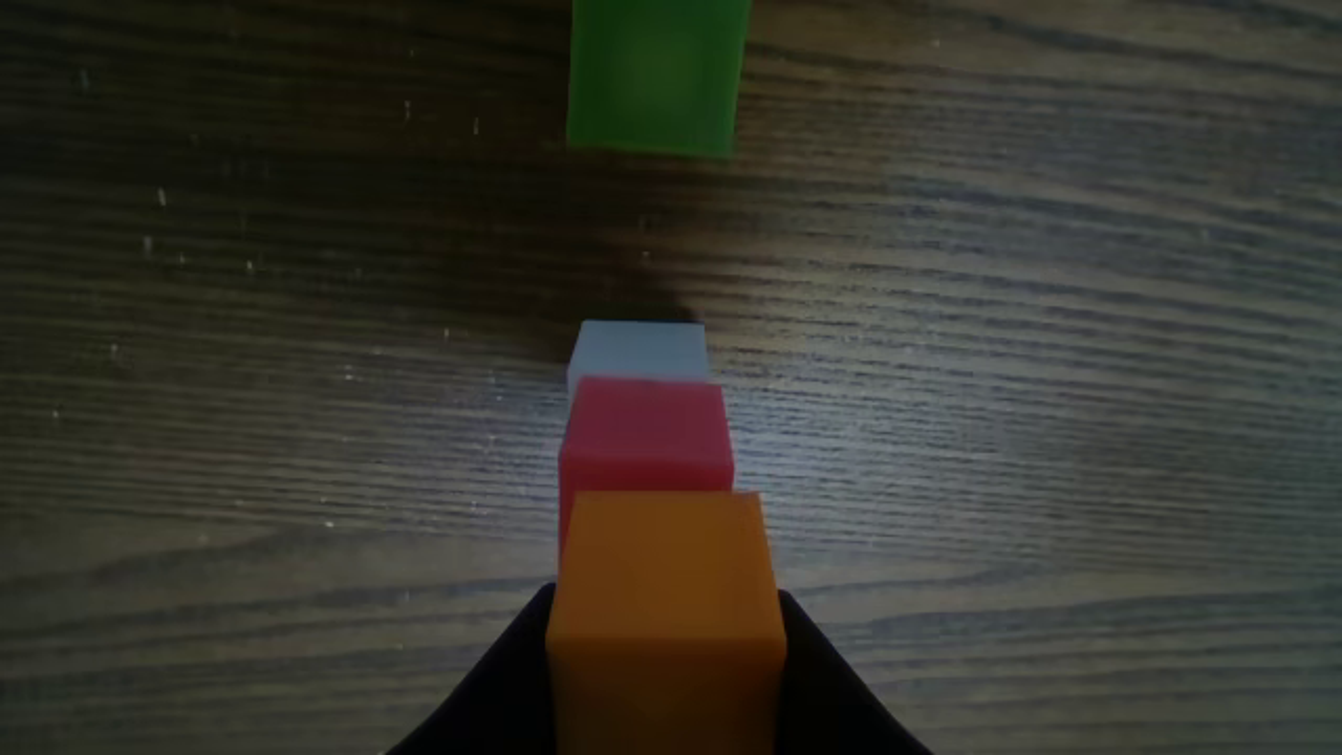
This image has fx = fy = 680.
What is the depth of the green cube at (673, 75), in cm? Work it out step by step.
True size ≈ 2.5 cm
Edges: (571, 71), (738, 79)
Apparent size = √((738 - 571)² + (79 - 71)²) = 167 px
Depth = focal length × true size / apparent size = 680 × 2.5 / 167 = 10.2 cm
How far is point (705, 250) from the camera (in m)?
0.138
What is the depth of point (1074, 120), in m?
0.128
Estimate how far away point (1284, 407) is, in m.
0.153
